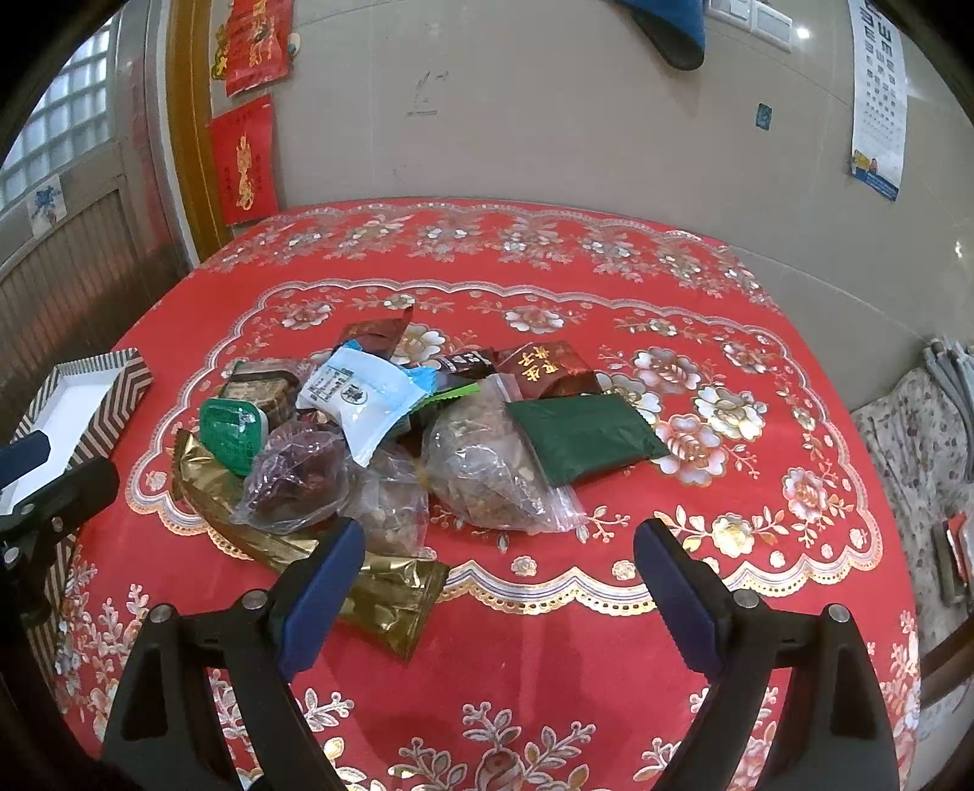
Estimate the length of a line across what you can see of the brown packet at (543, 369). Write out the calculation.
Physical size ~ 5.6 cm
Edges: (501, 372), (588, 366)
Apparent size = sqrt((588 - 501)**2 + (372 - 366)**2) = 87 px
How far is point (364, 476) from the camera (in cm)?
16.1
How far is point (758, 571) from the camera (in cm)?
16.0
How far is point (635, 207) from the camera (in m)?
0.523
